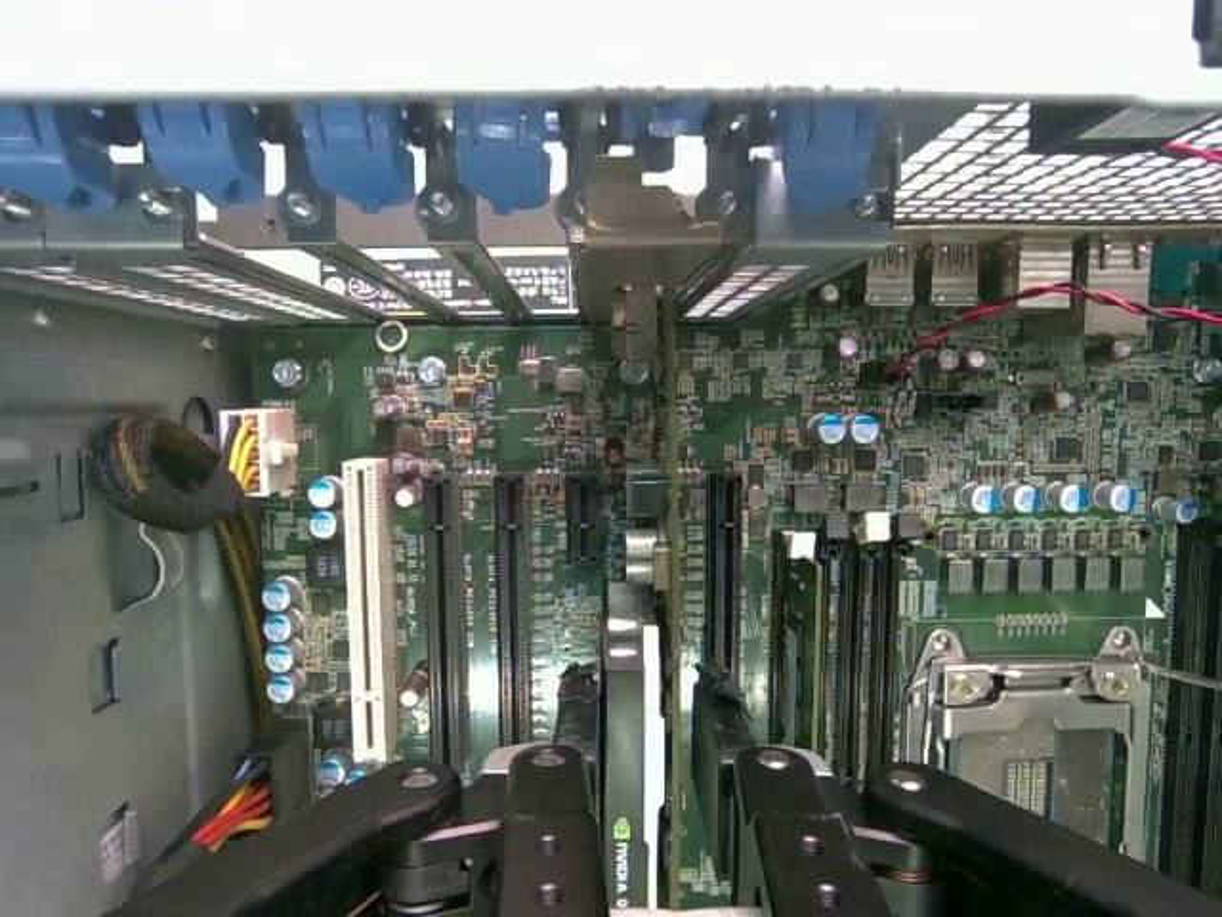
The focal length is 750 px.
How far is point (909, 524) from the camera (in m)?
0.209
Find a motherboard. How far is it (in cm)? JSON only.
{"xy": [913, 558], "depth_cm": 22.4}
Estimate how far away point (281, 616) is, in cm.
21.6
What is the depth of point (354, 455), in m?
0.218
